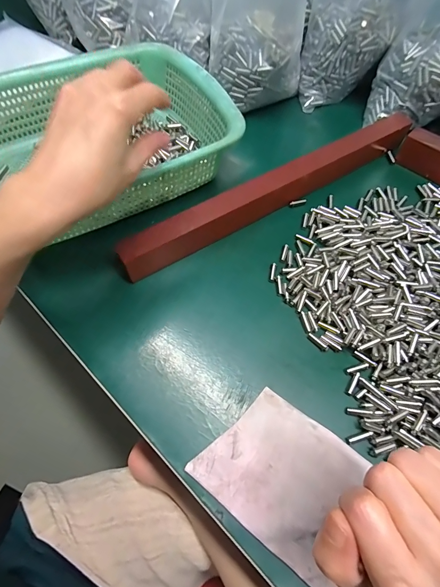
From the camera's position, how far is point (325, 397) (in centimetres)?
27.0

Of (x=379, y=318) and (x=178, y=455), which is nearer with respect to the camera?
(x=178, y=455)

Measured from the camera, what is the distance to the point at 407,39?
0.389 metres

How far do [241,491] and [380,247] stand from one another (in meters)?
0.270

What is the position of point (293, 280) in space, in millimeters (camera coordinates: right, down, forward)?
(74, -13, 320)

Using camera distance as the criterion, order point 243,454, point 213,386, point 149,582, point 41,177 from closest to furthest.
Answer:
1. point 41,177
2. point 243,454
3. point 213,386
4. point 149,582

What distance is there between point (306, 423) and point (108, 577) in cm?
27.1

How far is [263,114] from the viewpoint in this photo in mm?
482

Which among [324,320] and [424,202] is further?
[424,202]

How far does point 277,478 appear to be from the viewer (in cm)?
23.7

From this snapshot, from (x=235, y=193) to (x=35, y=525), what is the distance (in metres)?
0.415

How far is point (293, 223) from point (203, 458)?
259 millimetres

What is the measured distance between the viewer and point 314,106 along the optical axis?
465 millimetres

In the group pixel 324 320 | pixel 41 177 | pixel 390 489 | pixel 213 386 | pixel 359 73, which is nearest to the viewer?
pixel 390 489

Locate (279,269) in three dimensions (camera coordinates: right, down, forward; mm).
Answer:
(62, -25, 330)

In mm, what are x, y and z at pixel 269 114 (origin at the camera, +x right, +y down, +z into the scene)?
(76, -276, 487)

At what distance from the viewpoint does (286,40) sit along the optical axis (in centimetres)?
40.2

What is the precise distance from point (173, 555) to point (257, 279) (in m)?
0.305

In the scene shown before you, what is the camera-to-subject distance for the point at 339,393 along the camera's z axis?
0.272 metres

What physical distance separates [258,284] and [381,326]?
121 mm

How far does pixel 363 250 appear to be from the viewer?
1.099ft

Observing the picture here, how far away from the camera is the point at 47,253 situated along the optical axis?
326 millimetres

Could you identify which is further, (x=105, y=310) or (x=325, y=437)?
(x=105, y=310)
